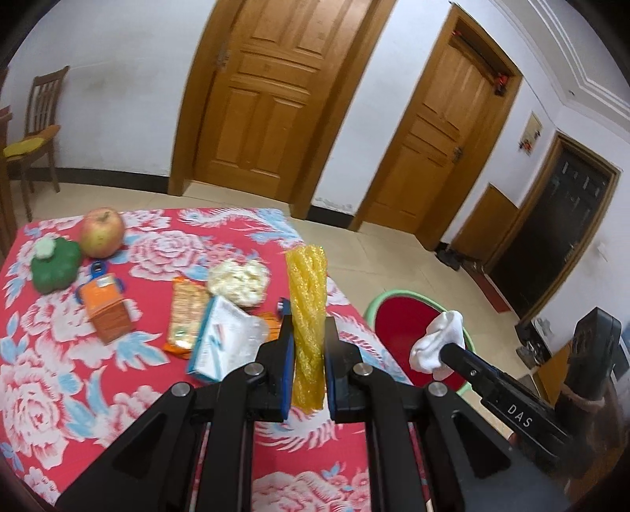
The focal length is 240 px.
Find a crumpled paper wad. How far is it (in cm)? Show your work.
Pixel: (238, 278)
Endpoints: (207, 276), (267, 287)
Size in pixels = sqrt((267 - 207)^2 + (287 - 276)^2) = 61 px
True size: about 6.9 cm
Depth = focal length * true size / size in pixels = 240 * 6.9 / 61 = 27.1 cm
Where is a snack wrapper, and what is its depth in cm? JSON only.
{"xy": [185, 315], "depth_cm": 21.9}
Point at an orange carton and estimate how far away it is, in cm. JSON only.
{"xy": [106, 311], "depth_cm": 15.7}
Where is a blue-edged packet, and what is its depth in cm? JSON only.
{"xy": [220, 339], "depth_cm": 20.3}
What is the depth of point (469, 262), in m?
2.248
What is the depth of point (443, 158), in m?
1.786
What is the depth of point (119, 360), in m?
0.168
